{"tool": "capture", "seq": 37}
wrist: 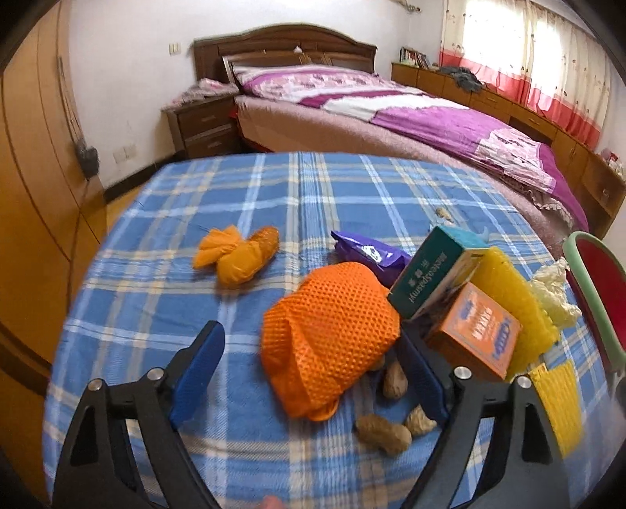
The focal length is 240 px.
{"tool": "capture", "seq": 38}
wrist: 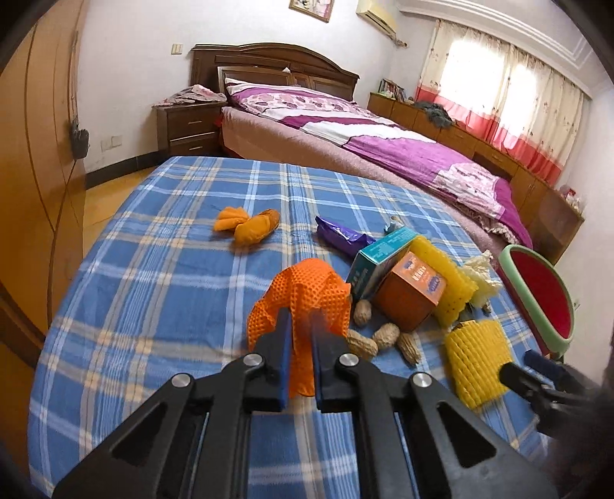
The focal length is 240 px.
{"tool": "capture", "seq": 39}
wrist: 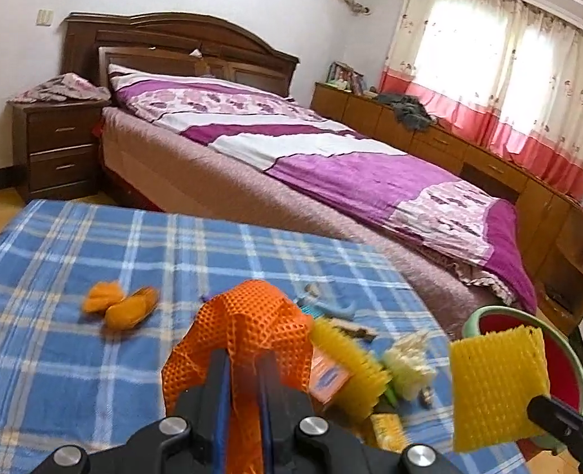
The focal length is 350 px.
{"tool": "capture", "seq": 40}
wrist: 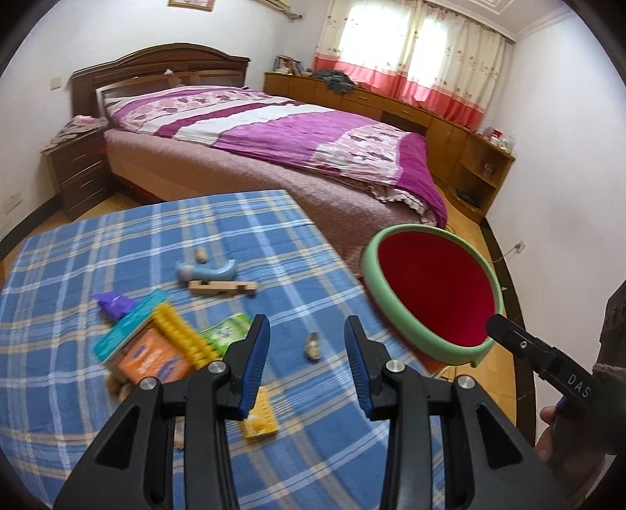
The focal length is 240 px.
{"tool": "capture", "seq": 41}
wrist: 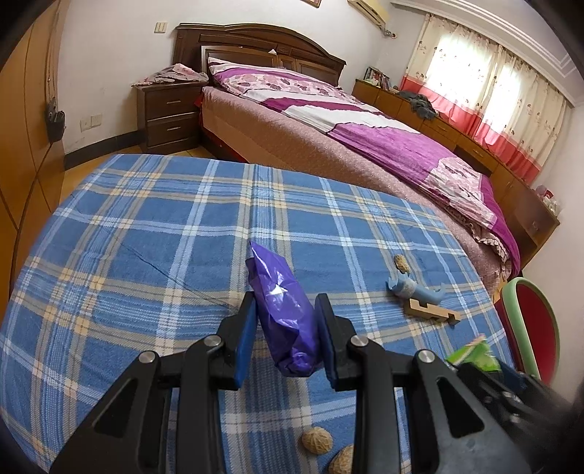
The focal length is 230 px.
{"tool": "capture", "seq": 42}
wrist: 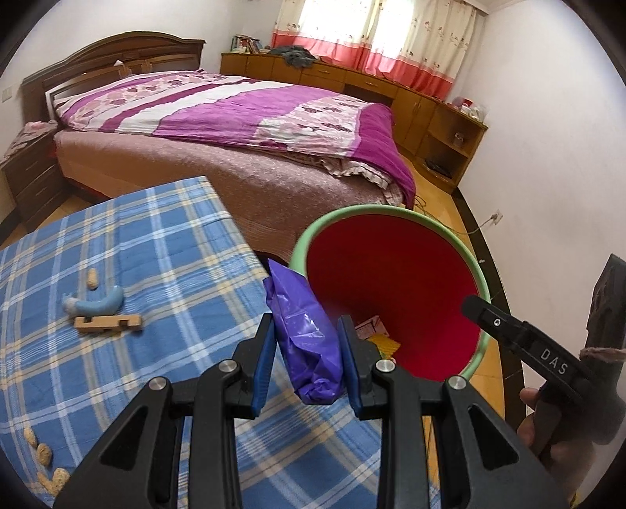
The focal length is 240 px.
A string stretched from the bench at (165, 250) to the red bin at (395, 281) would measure 339 mm.
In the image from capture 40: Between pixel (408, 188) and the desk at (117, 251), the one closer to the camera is the desk at (117, 251).
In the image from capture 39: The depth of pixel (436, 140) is 2948 mm.
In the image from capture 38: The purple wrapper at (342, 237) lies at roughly 246 mm from the camera.
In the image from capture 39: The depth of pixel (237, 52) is 2383 mm.
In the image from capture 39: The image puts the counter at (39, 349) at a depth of 214 mm.
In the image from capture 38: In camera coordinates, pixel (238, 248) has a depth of 229 mm.
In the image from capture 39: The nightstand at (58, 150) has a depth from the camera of 1354 mm.
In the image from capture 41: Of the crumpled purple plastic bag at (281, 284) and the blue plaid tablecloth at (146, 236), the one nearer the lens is the crumpled purple plastic bag.
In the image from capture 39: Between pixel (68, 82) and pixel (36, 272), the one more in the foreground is pixel (36, 272).
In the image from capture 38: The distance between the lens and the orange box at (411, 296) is 174 mm.
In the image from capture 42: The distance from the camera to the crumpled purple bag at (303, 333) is 103 mm.
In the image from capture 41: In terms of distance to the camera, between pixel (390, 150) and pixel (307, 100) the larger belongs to pixel (307, 100).
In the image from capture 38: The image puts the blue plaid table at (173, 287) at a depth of 178 mm.
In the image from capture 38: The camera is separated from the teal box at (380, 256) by 182 mm.
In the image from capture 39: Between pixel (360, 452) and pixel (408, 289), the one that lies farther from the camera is pixel (408, 289).
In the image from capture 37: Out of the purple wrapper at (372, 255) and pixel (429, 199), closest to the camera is the purple wrapper at (372, 255).
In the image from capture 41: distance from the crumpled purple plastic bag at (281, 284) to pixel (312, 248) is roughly 97 mm
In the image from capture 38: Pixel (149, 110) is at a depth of 1225 mm.
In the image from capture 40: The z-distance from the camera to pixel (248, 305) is 252 mm.
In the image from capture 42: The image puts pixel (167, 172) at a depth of 645 mm.
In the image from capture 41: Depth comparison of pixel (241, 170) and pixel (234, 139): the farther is pixel (234, 139).
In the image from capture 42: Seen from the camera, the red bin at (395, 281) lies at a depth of 380 mm.
